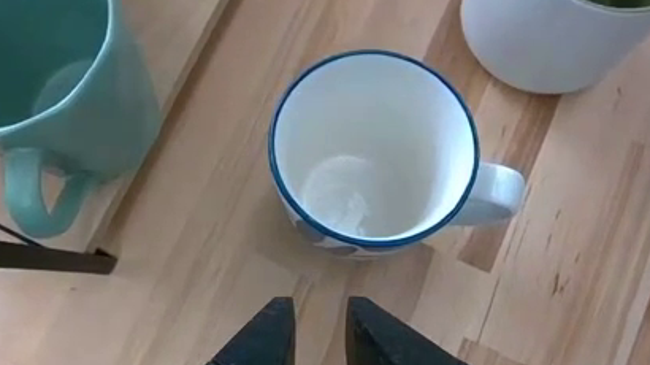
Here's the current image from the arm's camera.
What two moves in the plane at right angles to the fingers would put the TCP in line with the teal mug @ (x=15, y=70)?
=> 0.138m to the left / 0.044m up
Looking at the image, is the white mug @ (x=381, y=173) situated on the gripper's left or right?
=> Right
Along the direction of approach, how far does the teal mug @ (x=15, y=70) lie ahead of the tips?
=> Approx. 0.163m
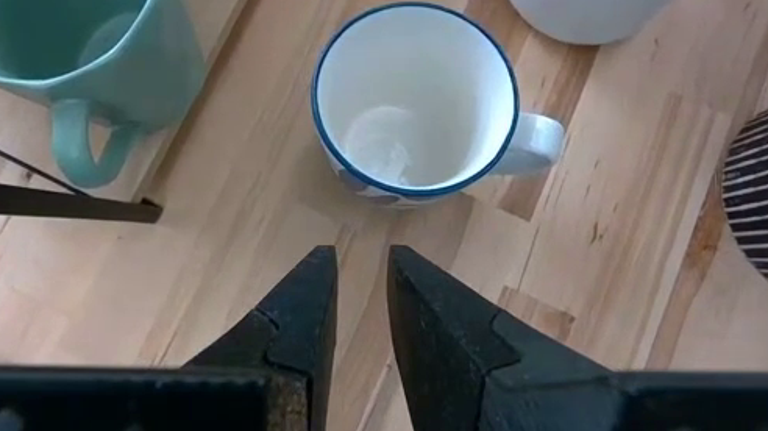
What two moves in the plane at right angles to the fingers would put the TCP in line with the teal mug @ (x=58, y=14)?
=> 0.138m to the left / 0.048m up
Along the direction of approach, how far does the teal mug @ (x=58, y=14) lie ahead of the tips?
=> Approx. 0.160m
